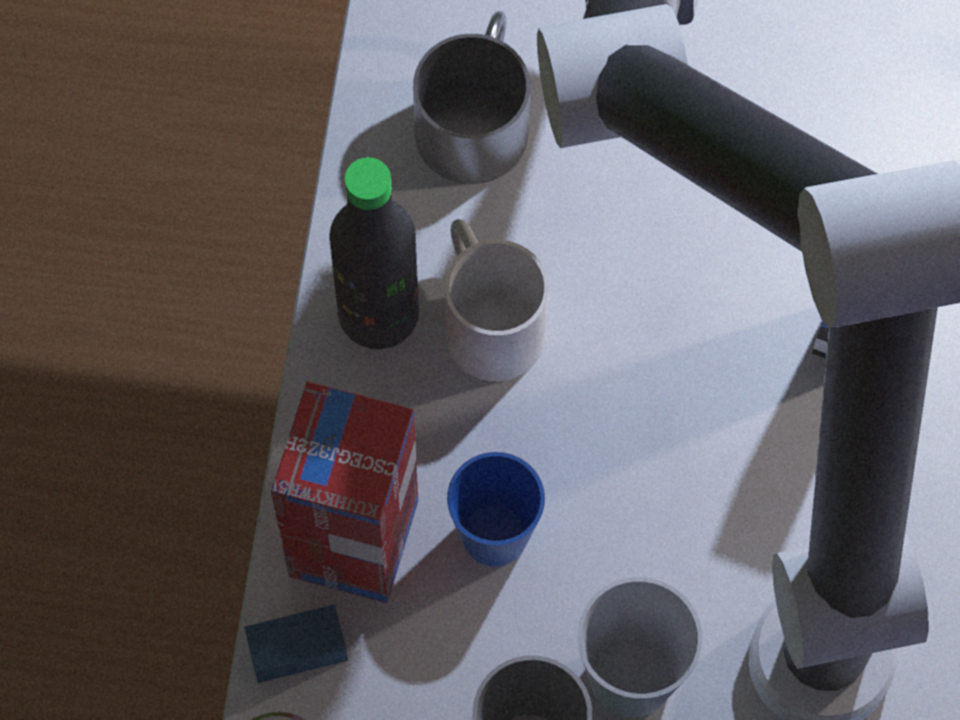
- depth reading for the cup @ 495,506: 1.96 metres
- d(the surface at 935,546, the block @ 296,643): 0.46 metres
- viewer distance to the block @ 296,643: 1.90 metres
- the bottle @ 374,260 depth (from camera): 1.87 metres
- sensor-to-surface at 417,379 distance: 2.00 metres
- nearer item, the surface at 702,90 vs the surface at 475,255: the surface at 702,90
